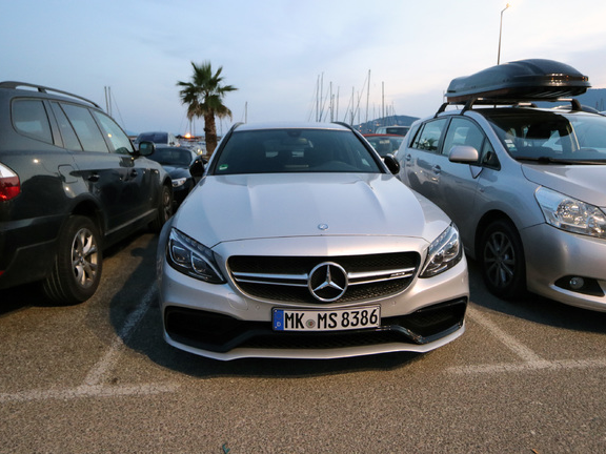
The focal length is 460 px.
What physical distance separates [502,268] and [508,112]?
1730 millimetres

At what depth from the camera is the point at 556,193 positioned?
128 inches

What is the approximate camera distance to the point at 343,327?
2282 millimetres

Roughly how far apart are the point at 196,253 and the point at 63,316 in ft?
5.25

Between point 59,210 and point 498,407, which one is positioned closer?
point 498,407

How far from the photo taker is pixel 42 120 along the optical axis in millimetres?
3484

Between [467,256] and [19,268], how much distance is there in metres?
3.99

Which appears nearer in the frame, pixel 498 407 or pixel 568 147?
pixel 498 407

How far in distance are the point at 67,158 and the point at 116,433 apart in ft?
7.43

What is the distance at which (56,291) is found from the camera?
11.0 ft

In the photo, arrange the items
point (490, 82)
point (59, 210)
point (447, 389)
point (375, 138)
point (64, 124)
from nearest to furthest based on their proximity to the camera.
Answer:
point (447, 389) < point (59, 210) < point (64, 124) < point (490, 82) < point (375, 138)

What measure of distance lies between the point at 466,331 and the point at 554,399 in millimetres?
845

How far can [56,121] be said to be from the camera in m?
3.71

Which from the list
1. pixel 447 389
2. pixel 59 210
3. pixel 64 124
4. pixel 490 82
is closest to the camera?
pixel 447 389

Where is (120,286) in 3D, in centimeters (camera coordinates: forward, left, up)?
(409, 162, -53)

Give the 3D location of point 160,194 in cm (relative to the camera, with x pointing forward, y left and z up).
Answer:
(600, 186, 42)

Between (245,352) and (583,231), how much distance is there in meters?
2.34

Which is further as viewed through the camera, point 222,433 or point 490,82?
point 490,82

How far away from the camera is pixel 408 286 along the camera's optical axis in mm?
2386

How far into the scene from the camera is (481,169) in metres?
4.16

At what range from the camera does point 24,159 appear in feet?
9.60

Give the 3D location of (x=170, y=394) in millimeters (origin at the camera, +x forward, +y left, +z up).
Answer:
(2366, 679, -862)

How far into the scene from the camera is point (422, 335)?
2459mm
